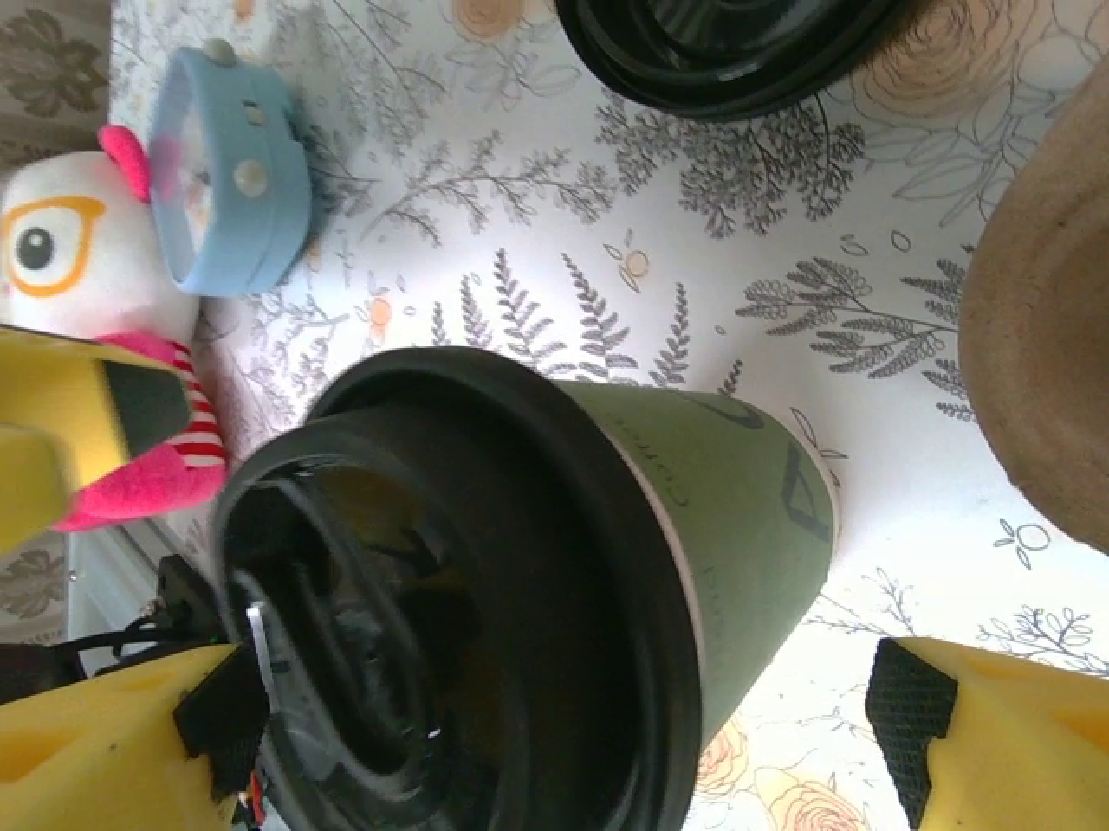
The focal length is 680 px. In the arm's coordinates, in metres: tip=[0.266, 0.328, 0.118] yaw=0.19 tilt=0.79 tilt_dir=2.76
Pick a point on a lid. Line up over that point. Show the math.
Lid: pixel (434, 606)
Going straight down, the gripper lands at: (568, 672)
Gap right in the image ≈ -0.008 m
Gap up in the image ≈ 0.013 m
Image right, in the arm's axes = (cos(yaw), sin(yaw)) = (cos(0.19), sin(0.19)) = (0.982, 0.189)
Image up, in the arm's axes = (-sin(yaw), cos(yaw)) = (-0.189, 0.982)
Move = gap right × image right + gap up × image up = -0.008 × (0.982, 0.189) + 0.013 × (-0.189, 0.982) = (-0.010, 0.011) m
Goal = tip + move = (0.266, 0.328) + (-0.010, 0.011) = (0.256, 0.339) m
Distance to move = √((-0.010)² + 0.011²) = 0.015 m
Already lined up (within 0.02 m)? 0.015 < 0.02, so yes
